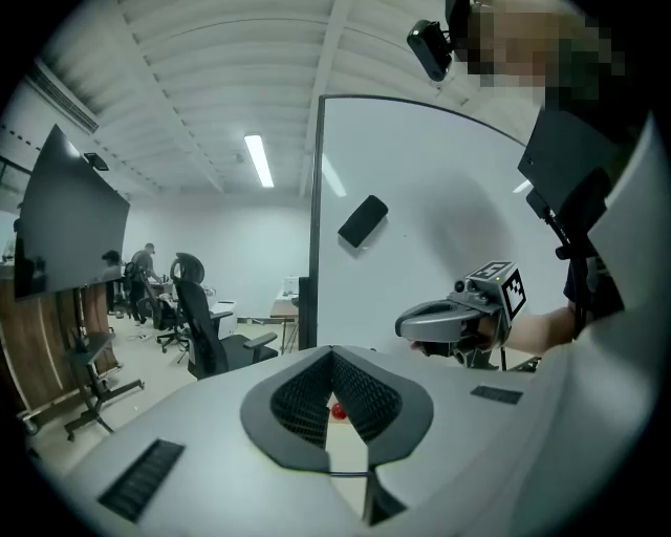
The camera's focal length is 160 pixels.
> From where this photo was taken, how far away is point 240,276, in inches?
113.2 inches
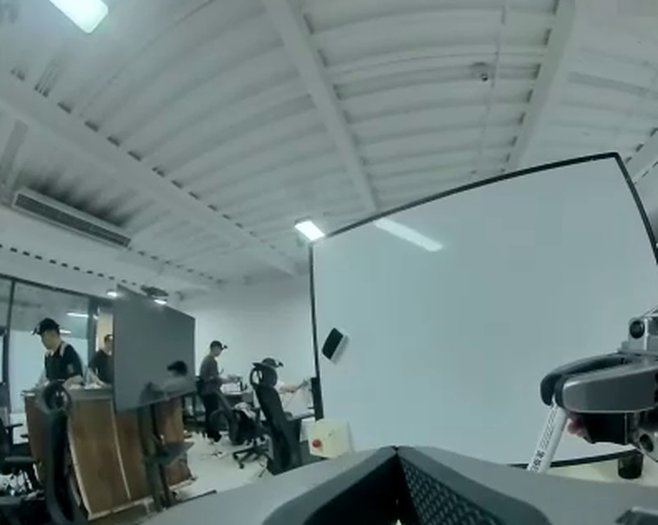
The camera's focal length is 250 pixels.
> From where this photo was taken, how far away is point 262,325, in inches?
176.4 inches
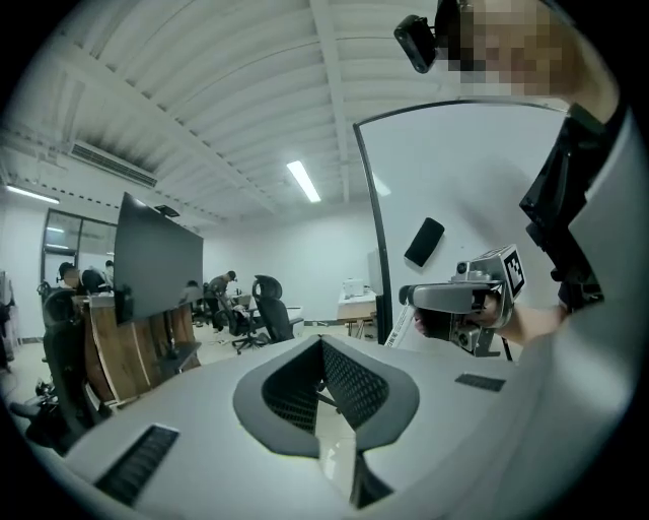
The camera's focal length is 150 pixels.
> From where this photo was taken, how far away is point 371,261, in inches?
117.4 inches
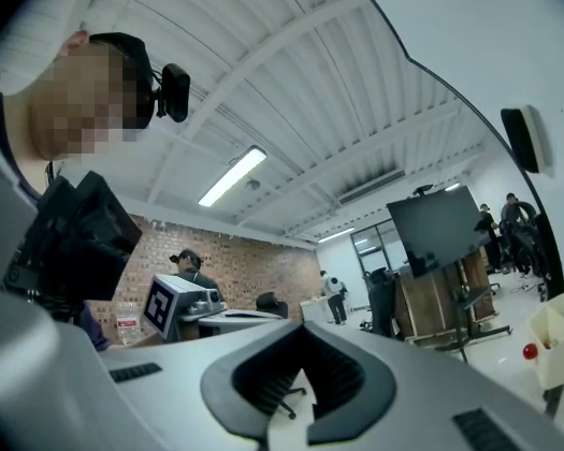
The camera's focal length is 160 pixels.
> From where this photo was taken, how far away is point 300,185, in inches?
102.3 inches
